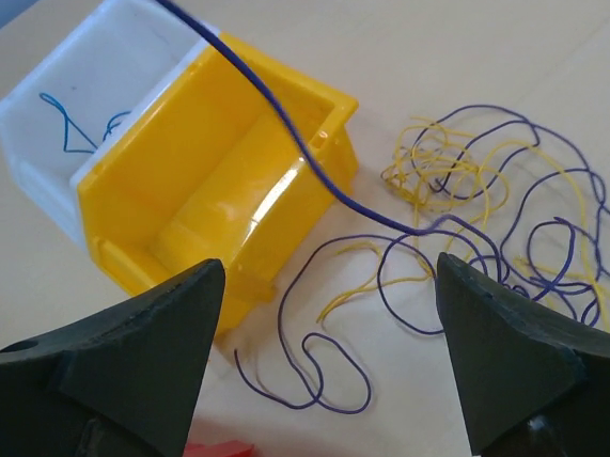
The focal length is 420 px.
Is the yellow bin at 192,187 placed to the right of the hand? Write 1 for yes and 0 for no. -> 0
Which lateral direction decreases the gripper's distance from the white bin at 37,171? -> left
